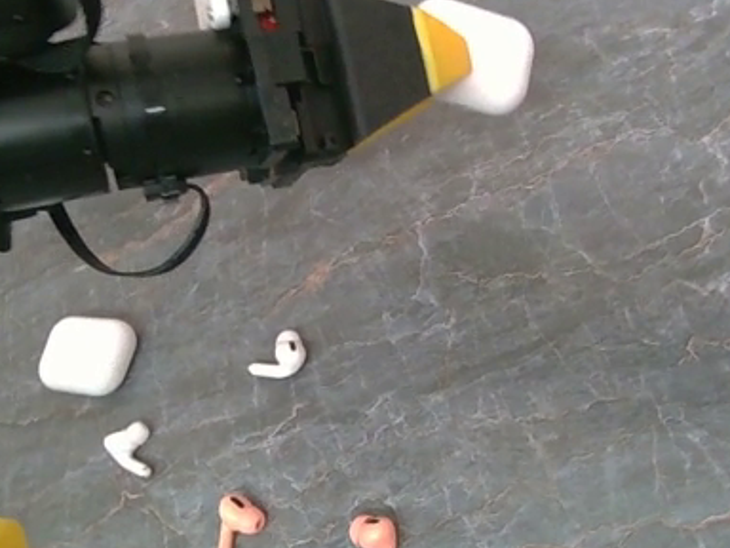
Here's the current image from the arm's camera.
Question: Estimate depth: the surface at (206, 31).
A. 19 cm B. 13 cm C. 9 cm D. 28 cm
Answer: D

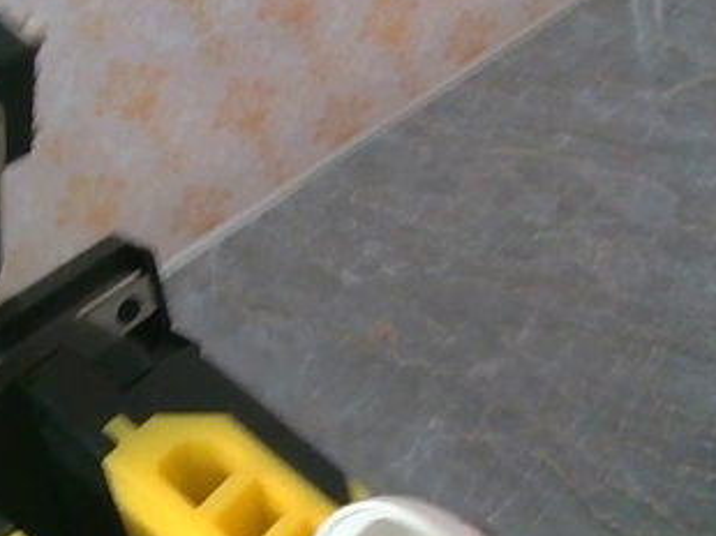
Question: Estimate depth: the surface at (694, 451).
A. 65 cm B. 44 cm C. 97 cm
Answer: B

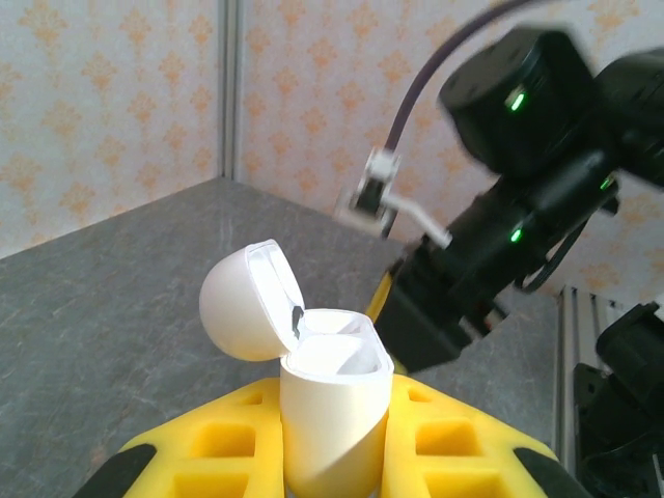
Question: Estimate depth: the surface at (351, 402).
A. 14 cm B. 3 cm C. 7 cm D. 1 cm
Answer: C

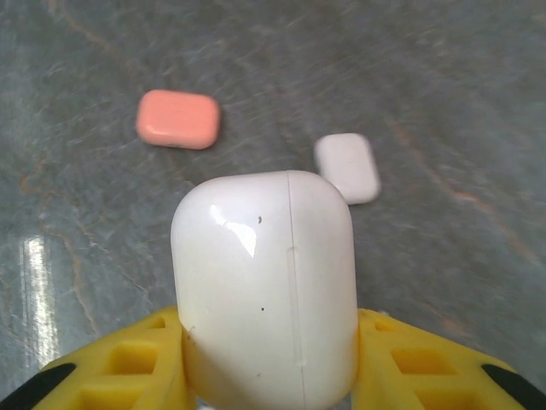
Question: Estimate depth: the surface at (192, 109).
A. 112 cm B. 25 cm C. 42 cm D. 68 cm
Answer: B

